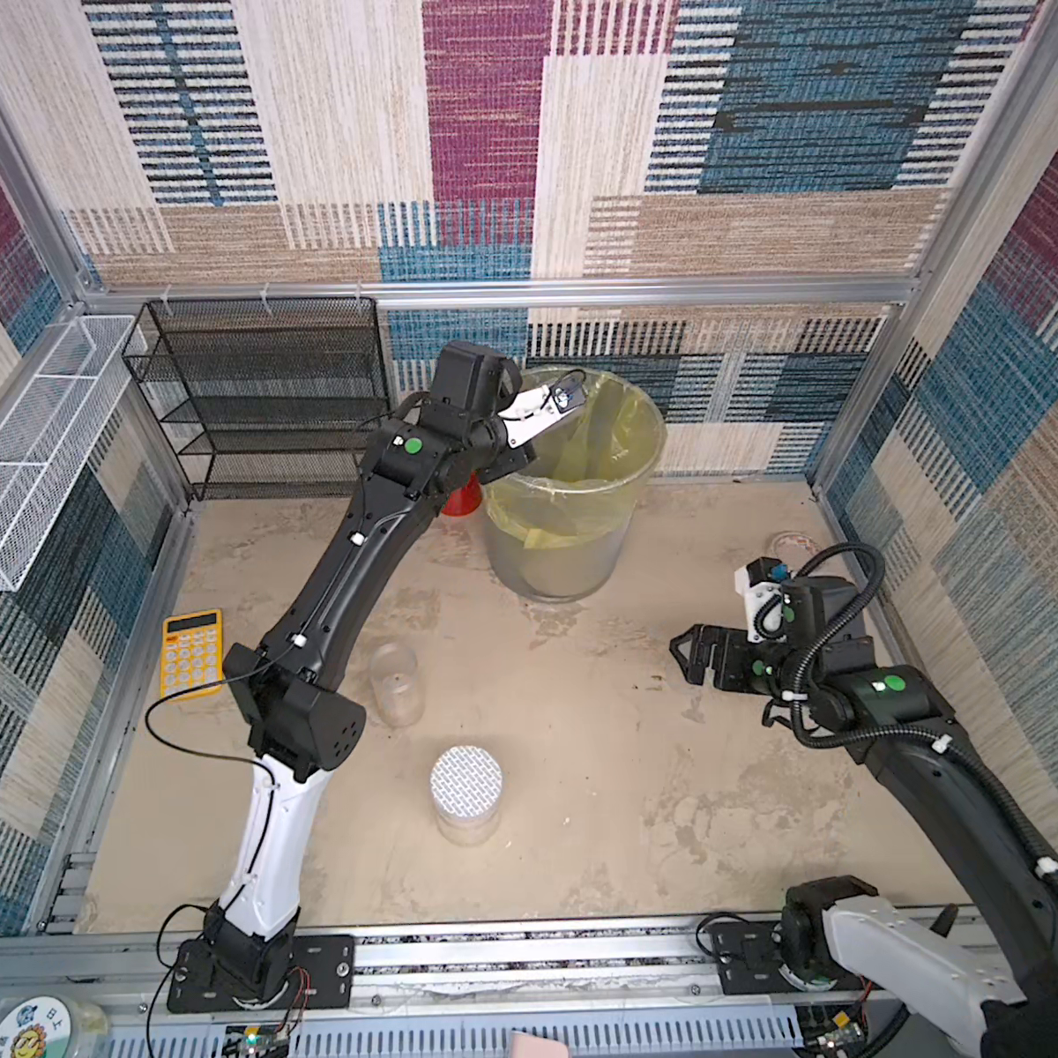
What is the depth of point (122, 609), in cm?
107.4
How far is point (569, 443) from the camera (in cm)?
106.5
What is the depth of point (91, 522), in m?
0.991
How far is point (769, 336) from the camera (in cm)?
104.6
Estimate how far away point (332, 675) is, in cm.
54.2
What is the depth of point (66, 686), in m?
0.916
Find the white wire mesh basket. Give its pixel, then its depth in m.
(91, 361), 0.934 m
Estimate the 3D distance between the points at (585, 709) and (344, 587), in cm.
52.4
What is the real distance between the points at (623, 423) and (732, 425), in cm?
32.3
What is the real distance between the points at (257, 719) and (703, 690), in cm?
65.4
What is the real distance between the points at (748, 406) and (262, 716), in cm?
96.0
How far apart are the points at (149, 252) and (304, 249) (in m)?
0.212
